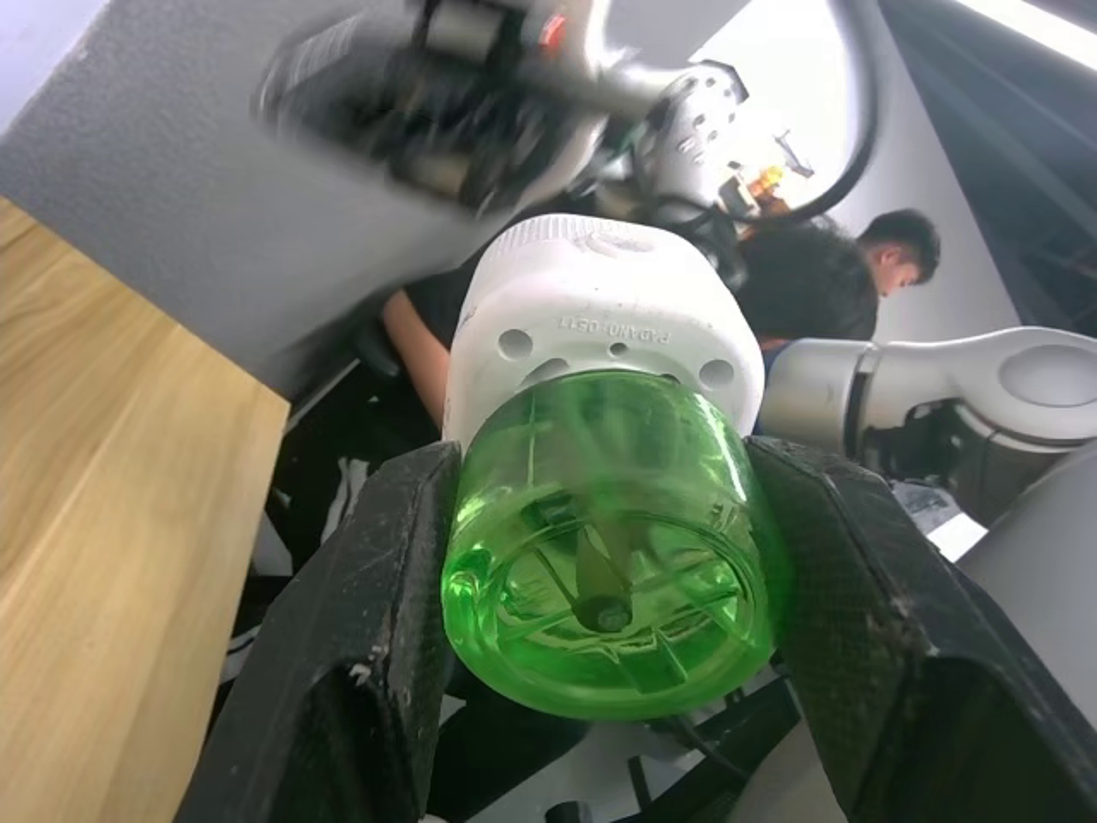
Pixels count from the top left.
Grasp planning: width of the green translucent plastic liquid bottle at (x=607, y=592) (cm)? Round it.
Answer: About 4 cm.
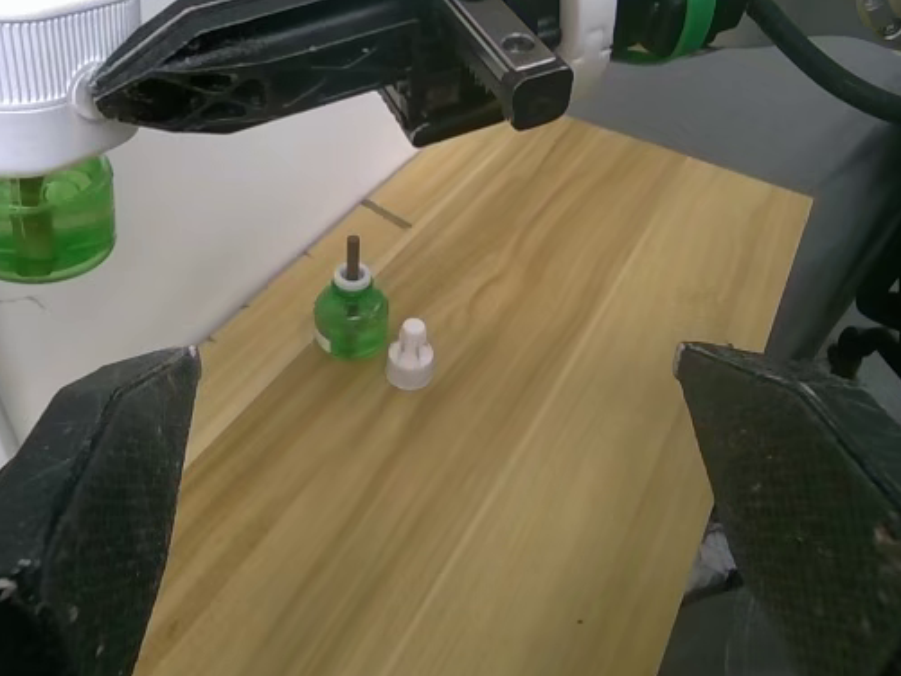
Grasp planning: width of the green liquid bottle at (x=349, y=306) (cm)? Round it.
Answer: About 4 cm.
